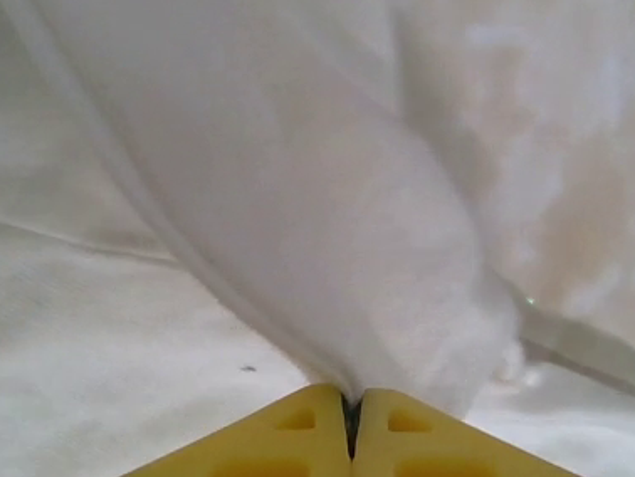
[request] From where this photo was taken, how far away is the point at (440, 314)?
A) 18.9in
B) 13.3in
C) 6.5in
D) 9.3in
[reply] C
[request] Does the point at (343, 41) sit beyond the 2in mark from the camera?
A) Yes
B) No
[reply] A
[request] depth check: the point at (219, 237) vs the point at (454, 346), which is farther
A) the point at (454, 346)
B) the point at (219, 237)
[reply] A
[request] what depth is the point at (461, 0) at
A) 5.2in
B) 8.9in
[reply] A
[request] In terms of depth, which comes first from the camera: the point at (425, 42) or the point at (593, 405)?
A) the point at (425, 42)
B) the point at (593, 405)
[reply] A
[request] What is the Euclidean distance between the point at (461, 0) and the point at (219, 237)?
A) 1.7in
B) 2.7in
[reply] B
